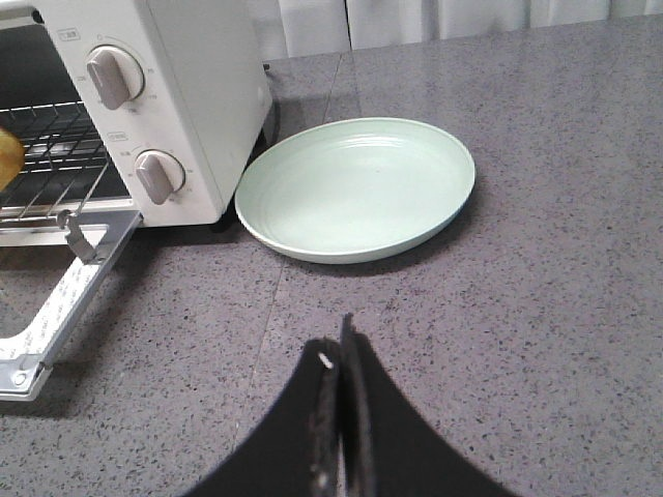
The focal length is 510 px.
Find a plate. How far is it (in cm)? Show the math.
Location: (355, 191)
Edge pixels: (236, 207), (475, 174)
Apparent span = sqrt((475 - 236)**2 + (207 - 174)**2) = 241 px
True span ~ 19.0 cm
Distance from the camera = focal length * true span / apparent span = 510 * 19.0 / 241 = 40.2 cm
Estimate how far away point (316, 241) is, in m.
0.398
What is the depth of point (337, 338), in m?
0.329
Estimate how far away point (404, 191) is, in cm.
43.2
